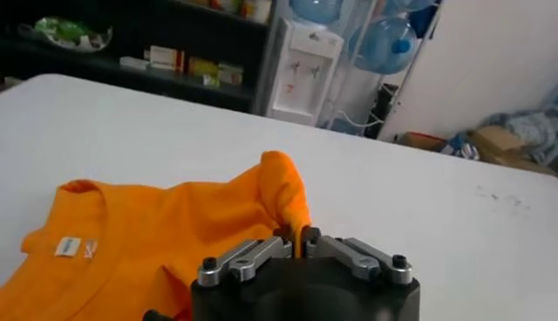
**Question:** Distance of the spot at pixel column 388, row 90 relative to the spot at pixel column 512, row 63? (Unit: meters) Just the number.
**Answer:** 0.946

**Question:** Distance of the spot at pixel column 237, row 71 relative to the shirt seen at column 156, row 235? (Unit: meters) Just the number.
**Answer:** 1.542

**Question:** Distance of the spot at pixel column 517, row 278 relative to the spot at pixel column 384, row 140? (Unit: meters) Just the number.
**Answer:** 1.914

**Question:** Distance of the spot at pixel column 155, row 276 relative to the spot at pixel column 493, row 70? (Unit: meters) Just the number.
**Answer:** 2.437

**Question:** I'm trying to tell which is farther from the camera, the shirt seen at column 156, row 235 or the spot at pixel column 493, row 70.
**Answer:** spot at pixel column 493, row 70

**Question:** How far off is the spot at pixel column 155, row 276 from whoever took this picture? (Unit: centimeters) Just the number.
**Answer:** 26.0

